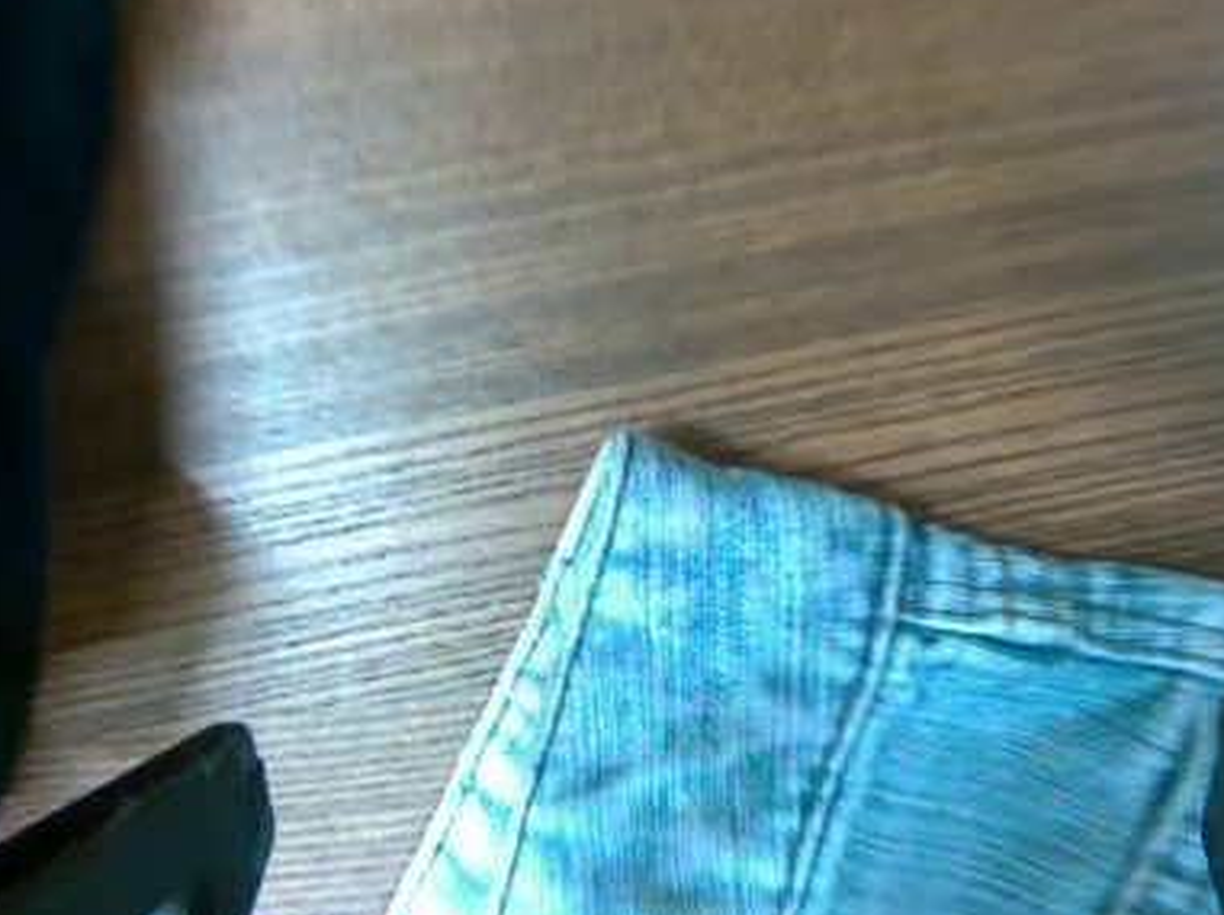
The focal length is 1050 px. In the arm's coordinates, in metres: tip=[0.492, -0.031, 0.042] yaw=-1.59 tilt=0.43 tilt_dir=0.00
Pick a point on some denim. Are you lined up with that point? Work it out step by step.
Denim: at (843, 759)
Where the gripper would land: (743, 638)
Error right in the image ≈ 0.014 m
Error up in the image ≈ -0.017 m
Image right, in the arm's axes = (cos(yaw), sin(yaw)) = (cos(-1.59), sin(-1.59)) = (-0.019, -1.000)
Image up, in the arm's axes = (-sin(yaw), cos(yaw)) = (1.000, -0.019)
Move = error right · image right + error up · image up = 0.014 · (-0.019, -1.000) + (-0.017) · (1.000, -0.019) = (-0.017, -0.014) m
Goal = tip + move = (0.492, -0.031) + (-0.017, -0.014) = (0.475, -0.045) m
Length of the move = √((-0.017)² + (-0.014)²) = 0.022 m
Lined up (within 0.02 m)? 0.022 ≥ 0.02, so no
